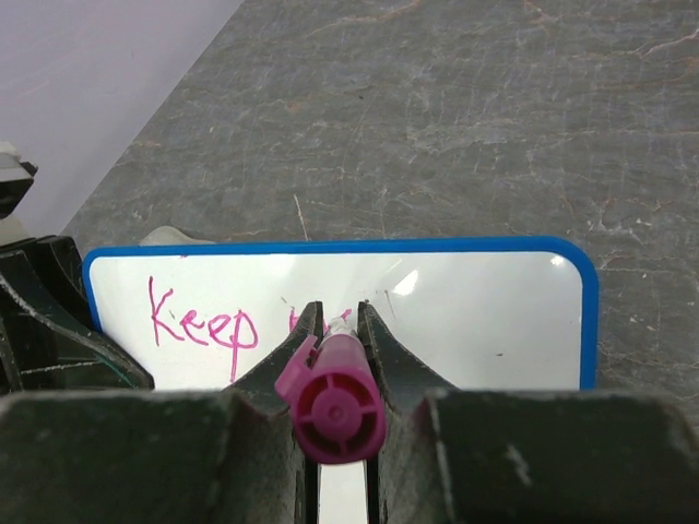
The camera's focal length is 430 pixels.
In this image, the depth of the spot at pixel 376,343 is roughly 10.6 centimetres.
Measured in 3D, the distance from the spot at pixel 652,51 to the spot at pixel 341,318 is 36.2 centimetres.
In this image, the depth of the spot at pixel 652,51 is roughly 35.8 centimetres.
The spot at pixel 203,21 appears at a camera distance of 72.9 centimetres.
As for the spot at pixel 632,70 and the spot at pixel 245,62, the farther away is the spot at pixel 245,62.
